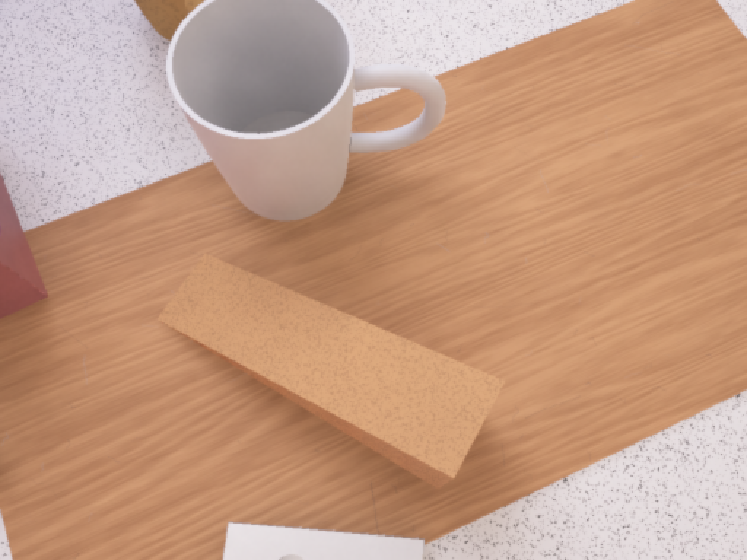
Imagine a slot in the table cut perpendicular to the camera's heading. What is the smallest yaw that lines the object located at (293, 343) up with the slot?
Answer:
~31 deg
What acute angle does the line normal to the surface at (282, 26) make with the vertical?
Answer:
~86 deg
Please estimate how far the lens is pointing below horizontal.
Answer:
~70 deg
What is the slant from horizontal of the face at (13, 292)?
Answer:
~90 deg
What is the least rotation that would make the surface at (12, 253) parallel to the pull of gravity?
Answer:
~0 deg
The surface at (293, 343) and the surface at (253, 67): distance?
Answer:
~0.14 m
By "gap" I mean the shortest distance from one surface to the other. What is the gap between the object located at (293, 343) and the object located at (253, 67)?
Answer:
~0.03 m
